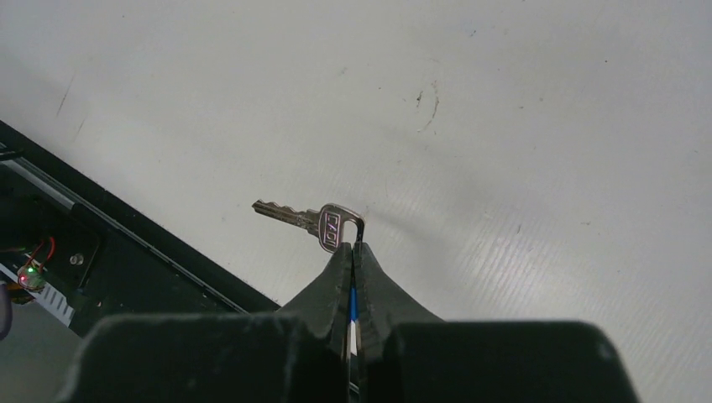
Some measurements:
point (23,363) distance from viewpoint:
43.0 centimeters
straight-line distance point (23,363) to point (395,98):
52.8 centimeters
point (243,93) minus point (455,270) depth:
5.7 centimeters
